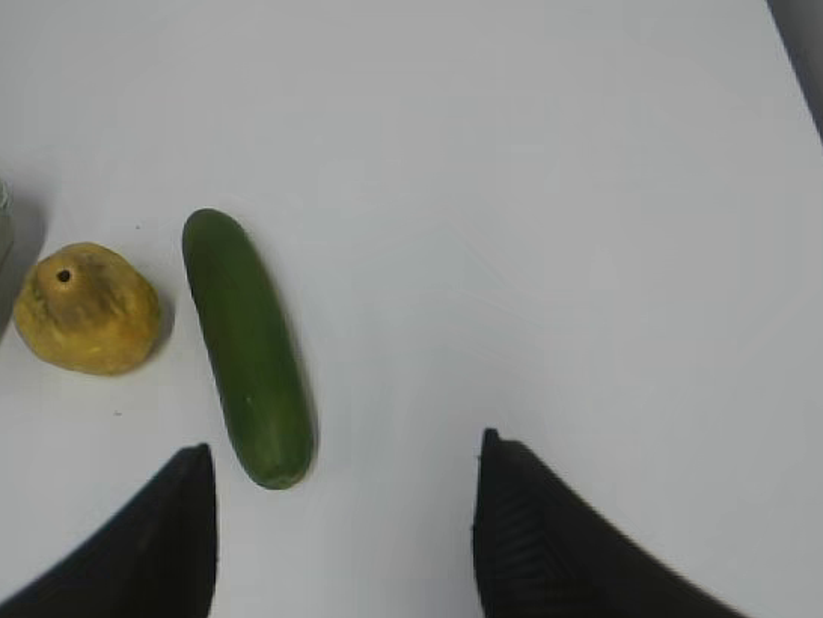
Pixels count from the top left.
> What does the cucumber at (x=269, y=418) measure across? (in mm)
42
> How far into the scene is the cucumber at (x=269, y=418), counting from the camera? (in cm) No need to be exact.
35
